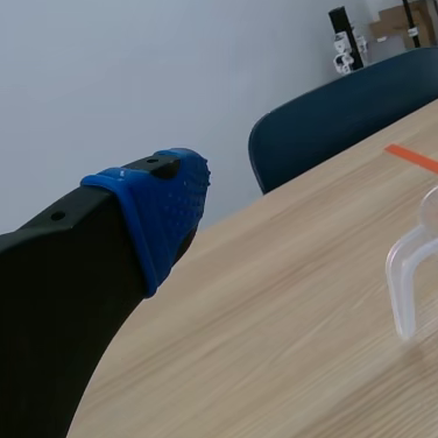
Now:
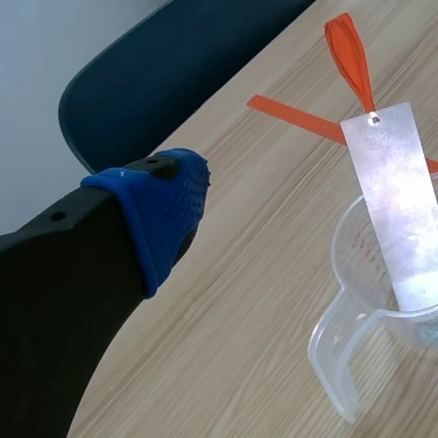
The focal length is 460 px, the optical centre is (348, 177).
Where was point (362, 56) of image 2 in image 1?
out of view
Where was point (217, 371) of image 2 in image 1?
[316, 303]
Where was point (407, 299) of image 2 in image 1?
out of view
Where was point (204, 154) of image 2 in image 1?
[343, 176]
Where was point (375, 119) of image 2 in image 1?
out of view
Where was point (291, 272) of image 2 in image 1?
[388, 252]
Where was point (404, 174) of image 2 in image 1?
out of view
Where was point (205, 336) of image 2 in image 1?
[314, 282]
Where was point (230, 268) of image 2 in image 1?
[343, 245]
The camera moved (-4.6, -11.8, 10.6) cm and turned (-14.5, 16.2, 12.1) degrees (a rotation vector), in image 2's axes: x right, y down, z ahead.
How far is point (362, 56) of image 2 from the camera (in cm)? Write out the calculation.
Match in image 1: out of view, so can't triangulate
Estimated depth: about 26.7 cm
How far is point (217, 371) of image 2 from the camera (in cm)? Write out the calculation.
Match in image 1: (316, 303)
Lens distortion: small
Corrected for the turn = (316, 303) rotated by (14.5, -16.2, -12.1) degrees = (199, 205)
Parallax in y = 205 - 371 = -166 px
Pixels from centre = 205 - 177 = 28 px
Depth = (focal length * move down - pixels from centre * move ahead) / parallax = (460 * (-11.8) - 28 * 10.6) / (-166) = (-5428 - 296.8) / (-166) = -5724.8 / (-166) = 34.5 cm
